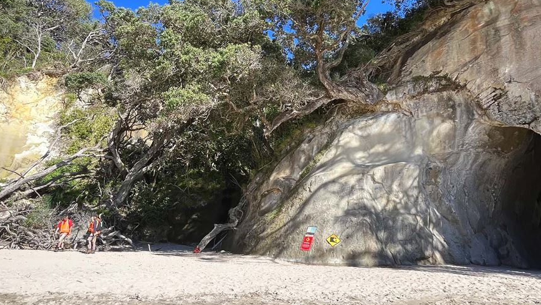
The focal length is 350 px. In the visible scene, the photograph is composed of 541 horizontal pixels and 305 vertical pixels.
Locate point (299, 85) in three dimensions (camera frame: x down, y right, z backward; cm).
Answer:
(-242, 105, -1250)

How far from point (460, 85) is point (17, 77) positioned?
22.7 metres

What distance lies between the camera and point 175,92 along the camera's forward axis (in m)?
11.0

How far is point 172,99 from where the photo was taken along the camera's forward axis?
10.6m

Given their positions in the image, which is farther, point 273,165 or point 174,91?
point 273,165

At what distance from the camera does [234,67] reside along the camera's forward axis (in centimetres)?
1140

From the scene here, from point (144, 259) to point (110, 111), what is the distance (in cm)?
1374

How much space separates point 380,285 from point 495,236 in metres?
8.52

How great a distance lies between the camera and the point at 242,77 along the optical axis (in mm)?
11884

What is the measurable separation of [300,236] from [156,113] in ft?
30.0

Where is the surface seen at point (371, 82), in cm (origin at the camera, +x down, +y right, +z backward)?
(-282, 406, -1381)

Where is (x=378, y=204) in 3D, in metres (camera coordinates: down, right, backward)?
(1.70, 3.55, -11.43)

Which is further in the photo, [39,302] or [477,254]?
[477,254]

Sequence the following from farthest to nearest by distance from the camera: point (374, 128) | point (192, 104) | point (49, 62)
1. point (49, 62)
2. point (374, 128)
3. point (192, 104)

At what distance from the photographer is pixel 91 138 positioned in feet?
68.1

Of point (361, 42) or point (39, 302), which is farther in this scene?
point (361, 42)

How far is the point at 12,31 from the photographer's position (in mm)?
21596

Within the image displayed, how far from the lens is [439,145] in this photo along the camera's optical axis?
1224 centimetres

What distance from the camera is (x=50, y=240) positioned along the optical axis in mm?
11634

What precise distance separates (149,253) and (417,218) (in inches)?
354

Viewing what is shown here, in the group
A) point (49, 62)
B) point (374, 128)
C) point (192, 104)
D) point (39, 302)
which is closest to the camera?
point (39, 302)

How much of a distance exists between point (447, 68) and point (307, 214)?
7.17 metres

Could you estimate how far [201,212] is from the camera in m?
19.3
